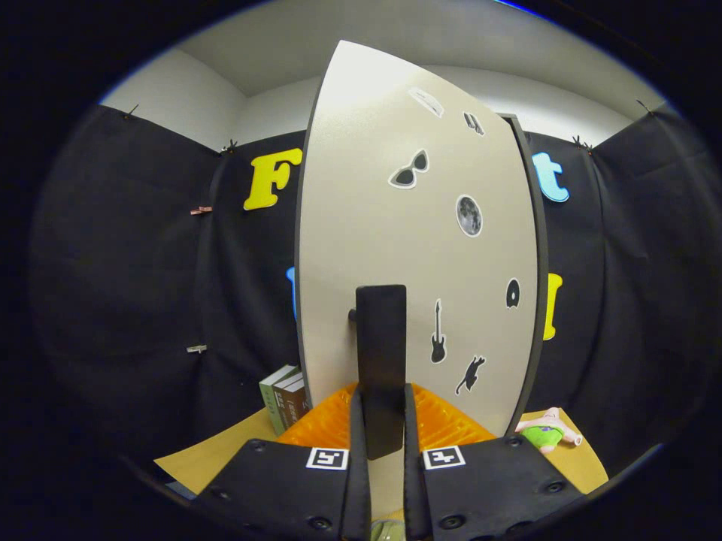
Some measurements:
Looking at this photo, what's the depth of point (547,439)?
Roughly 349 mm
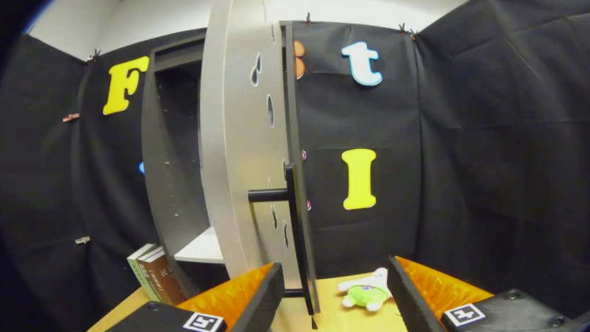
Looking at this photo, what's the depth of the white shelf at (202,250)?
Roughly 573 mm
